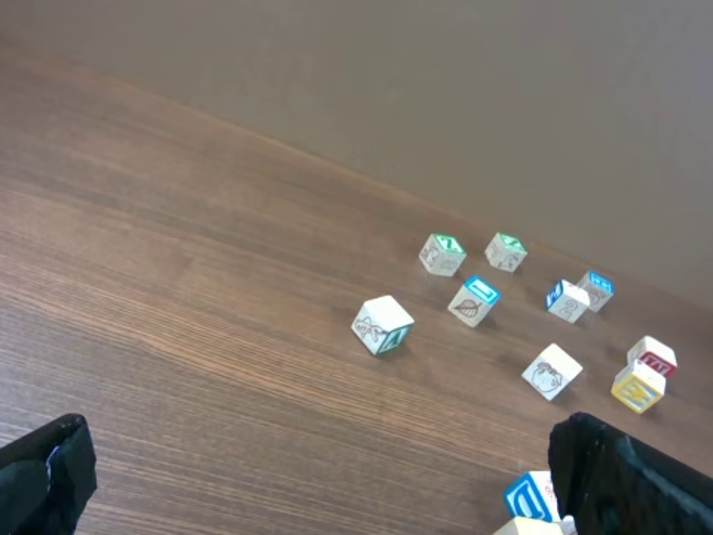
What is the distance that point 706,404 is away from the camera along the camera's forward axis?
50.8 cm

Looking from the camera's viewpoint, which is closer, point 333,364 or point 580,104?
point 333,364

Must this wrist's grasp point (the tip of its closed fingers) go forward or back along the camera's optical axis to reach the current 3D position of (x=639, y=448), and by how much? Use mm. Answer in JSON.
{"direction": "back", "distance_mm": 17}

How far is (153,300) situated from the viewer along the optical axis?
32.0cm

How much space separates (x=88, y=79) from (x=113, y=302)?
36.0 cm

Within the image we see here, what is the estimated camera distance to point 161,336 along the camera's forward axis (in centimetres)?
30.0

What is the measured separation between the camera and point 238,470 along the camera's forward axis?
25.3 centimetres

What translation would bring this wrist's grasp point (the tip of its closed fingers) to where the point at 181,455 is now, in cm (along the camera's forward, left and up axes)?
(15.2, 8.6, -6.4)

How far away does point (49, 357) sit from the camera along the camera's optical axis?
0.848 feet

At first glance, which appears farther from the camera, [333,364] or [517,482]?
[333,364]

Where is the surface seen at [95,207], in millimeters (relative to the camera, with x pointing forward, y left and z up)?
(371, 207, 48)

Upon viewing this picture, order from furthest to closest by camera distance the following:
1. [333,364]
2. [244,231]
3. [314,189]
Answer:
1. [314,189]
2. [244,231]
3. [333,364]

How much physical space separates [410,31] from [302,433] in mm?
442

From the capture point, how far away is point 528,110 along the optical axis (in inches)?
22.67

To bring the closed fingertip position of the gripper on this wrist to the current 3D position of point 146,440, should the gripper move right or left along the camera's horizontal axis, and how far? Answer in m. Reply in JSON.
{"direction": "left", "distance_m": 0.104}

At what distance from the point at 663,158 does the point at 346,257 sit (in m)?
0.428

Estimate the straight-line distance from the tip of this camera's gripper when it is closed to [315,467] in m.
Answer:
0.196

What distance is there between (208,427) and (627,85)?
56.8 centimetres

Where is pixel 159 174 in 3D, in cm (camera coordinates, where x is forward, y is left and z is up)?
(44.0, 18.4, 8.7)

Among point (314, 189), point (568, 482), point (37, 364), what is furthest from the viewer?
point (314, 189)

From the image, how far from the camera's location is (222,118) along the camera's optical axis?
0.589 meters

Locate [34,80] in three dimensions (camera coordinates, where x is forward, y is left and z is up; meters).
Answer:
(0.486, 0.339, 0.196)

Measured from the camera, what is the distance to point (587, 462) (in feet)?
0.291

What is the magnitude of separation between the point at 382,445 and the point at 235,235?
21.5cm

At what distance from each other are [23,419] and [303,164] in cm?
41.4

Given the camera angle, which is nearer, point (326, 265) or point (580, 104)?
point (326, 265)

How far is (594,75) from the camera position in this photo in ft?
1.809
